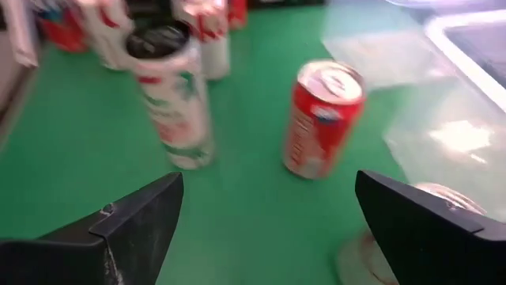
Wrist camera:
The soda can at 162,47 would fall on which page of a book spread, right or left, if the image is printed as-is?

Left

Of the gripper's left or right sides in the wrist camera view, which one has the silver-and-red can at 329,93?

Right

Looking from the bottom of the picture upward, is the soda can at 162,47 seen later than the silver-and-red can at 329,93?

Yes

To approach the soda can at 162,47 from the side facing the silver-and-red can at 329,93, do I come in from the left or right, in the camera view?

Right

